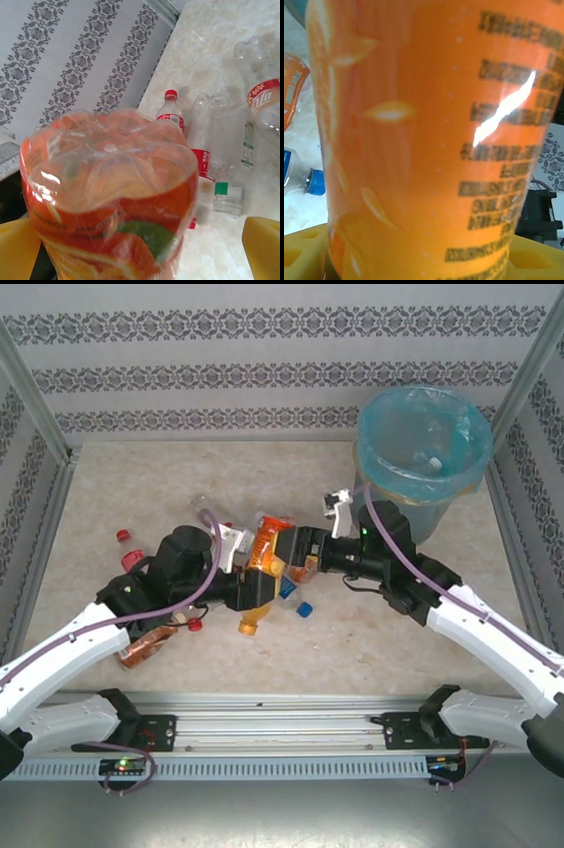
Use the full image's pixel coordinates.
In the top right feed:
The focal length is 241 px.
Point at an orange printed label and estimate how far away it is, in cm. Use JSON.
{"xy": [440, 122], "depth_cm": 4.6}
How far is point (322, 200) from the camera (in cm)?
31.8
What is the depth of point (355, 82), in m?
0.051
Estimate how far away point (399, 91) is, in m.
0.047
